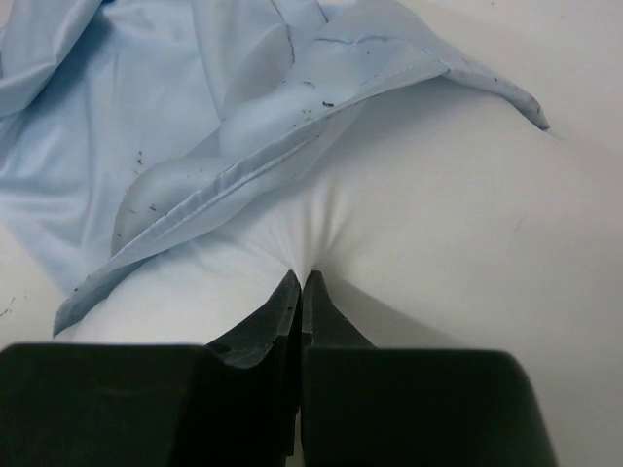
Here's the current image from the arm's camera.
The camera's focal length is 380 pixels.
Q1. Need to know the nearer one: the spot at pixel (114, 449) or the spot at pixel (33, 177).
A1. The spot at pixel (114, 449)

Q2. Need to know the nearer one: the spot at pixel (494, 32) or the spot at pixel (53, 173).
A2. The spot at pixel (494, 32)

Q3. Need to know the nearer one: the spot at pixel (61, 185) or the spot at pixel (259, 322).
A3. The spot at pixel (259, 322)

Q4. Judging from the image, how far is the spot at pixel (114, 449) from the spot at pixel (259, 322)? Roughly is fine.
A4. ~6 cm

Q5. For this image, determine the depth of the spot at pixel (492, 379). Roughly is fine.
A5. ~3 cm

Q6. What is the distance between the spot at pixel (33, 177) and the spot at pixel (492, 379), measured point to point? Roughly is fine.
A6. ~49 cm

